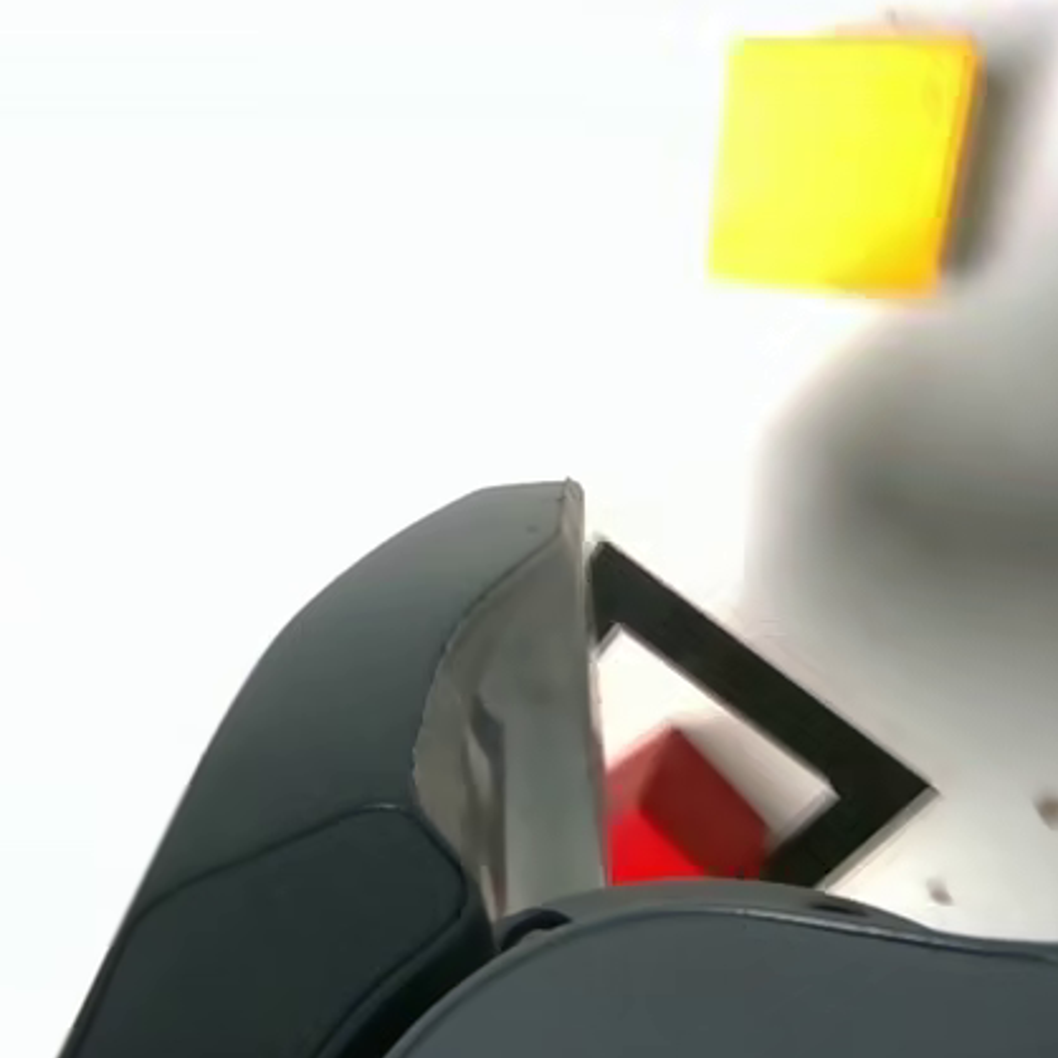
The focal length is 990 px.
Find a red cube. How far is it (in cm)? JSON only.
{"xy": [661, 811], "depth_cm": 23.6}
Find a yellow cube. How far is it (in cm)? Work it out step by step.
Location: (846, 163)
Opposite edges: (716, 147), (963, 171)
Apparent size = sqrt((963 - 716)^2 + (171 - 147)^2) = 248 px
True size ≈ 4.1 cm
Distance from the camera = focal length * true size / apparent size = 990 * 4.1 / 248 = 16.4 cm
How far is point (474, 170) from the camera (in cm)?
22.2
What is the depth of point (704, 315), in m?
0.219
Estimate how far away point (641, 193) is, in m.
0.213
